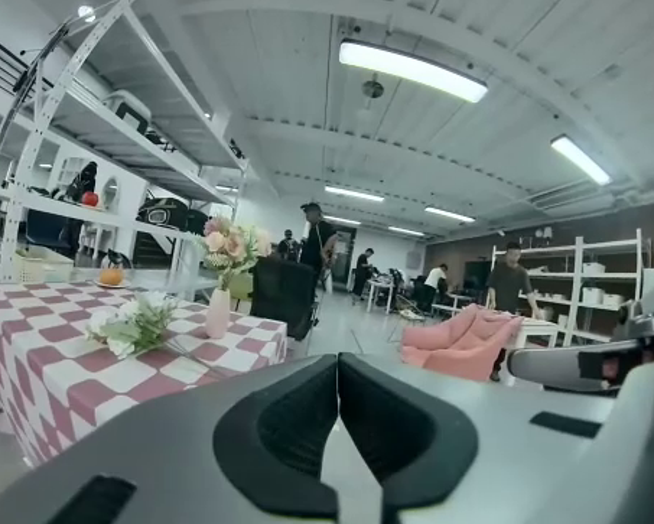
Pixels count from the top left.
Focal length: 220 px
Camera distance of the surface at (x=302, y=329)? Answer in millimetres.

The surface at (x=302, y=329) sits about 1662 mm away.

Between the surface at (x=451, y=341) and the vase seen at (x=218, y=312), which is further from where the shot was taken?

The surface at (x=451, y=341).

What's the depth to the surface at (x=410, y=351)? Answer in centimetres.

It's 154.3 cm away.

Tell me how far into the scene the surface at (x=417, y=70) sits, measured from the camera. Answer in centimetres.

Close to 120.6 cm.

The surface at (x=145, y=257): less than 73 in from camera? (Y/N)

N

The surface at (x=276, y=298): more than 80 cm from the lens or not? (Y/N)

Y

